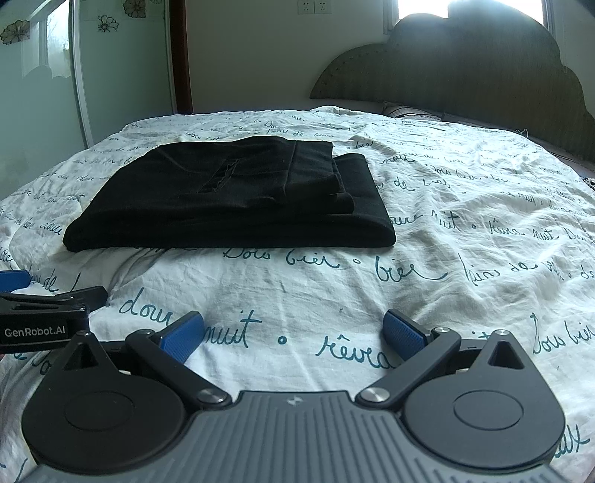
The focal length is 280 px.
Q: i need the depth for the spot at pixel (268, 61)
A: About 1.260 metres
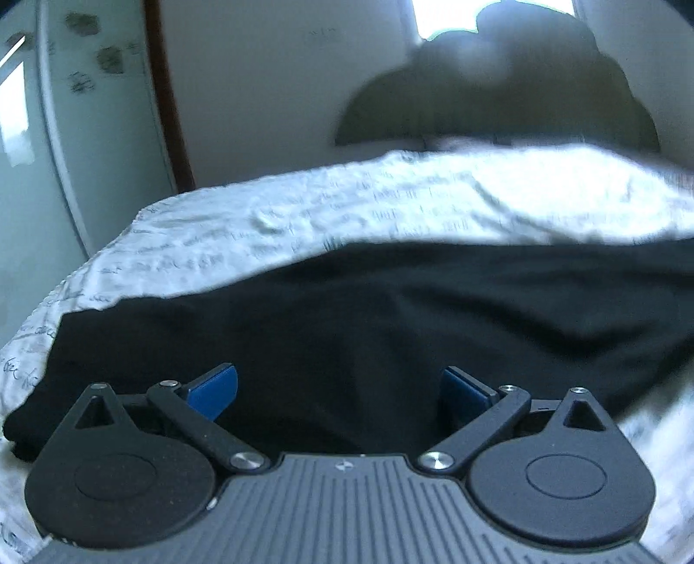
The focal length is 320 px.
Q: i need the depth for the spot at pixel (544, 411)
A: About 0.080 metres
